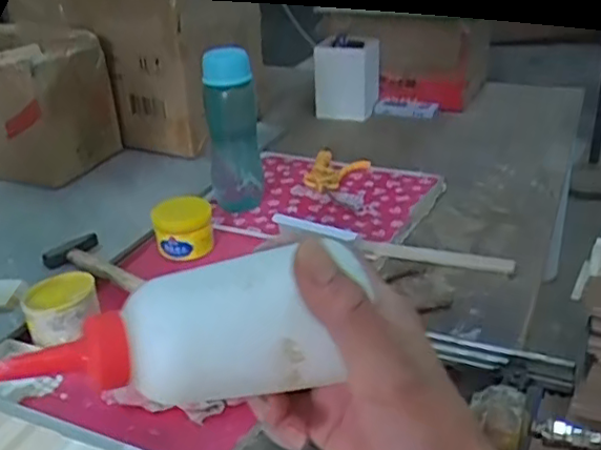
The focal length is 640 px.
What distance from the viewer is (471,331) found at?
694 mm

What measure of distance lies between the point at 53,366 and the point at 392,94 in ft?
5.215

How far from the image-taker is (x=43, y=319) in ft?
2.283

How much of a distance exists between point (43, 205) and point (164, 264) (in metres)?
0.264

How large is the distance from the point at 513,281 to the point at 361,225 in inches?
10.51

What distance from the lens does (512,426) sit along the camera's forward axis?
1.674 ft

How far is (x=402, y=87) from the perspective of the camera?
1.758 meters

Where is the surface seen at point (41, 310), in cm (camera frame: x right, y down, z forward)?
(-28.0, 9.3, 69.5)

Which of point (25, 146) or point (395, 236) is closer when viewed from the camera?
point (395, 236)

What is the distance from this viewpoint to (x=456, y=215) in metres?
0.973

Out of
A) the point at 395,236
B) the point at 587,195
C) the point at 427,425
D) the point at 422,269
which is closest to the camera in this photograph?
the point at 427,425

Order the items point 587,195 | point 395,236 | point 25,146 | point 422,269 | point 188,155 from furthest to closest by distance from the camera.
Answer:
point 587,195 > point 188,155 > point 25,146 > point 395,236 > point 422,269

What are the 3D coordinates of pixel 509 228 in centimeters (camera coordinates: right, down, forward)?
(29.2, 0.5, 90.0)

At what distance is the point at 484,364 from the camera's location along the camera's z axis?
1.997 feet

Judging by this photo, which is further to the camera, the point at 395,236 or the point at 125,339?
the point at 395,236

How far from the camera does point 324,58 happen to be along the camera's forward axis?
1575mm

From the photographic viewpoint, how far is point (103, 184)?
1111 mm

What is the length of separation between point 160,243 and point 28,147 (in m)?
0.375

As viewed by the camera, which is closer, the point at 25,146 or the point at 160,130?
the point at 25,146

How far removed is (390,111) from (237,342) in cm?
142.2

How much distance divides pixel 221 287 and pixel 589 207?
2614 millimetres

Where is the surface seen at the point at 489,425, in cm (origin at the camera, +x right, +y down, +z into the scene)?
(15.0, 16.0, 51.3)

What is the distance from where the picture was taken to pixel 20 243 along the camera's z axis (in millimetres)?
949
